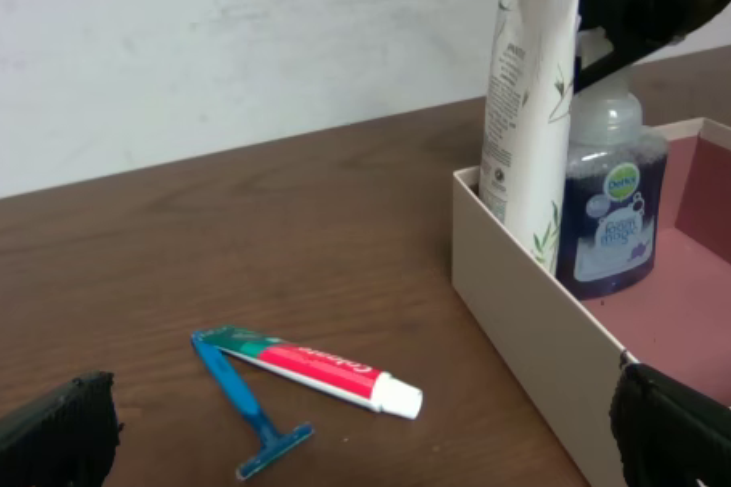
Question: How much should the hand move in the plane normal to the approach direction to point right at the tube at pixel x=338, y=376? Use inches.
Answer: left by 0.4 and down by 5.5

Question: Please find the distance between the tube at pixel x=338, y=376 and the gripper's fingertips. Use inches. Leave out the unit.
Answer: 8.1

